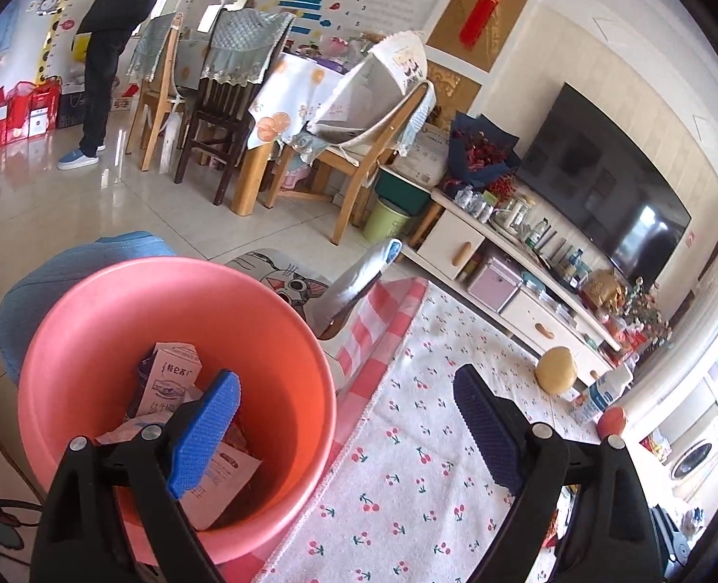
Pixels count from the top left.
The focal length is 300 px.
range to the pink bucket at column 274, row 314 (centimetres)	23
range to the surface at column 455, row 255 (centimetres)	145
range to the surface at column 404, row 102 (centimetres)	104
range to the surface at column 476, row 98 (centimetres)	132
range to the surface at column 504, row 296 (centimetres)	139
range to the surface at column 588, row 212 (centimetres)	128
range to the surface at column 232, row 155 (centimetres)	115
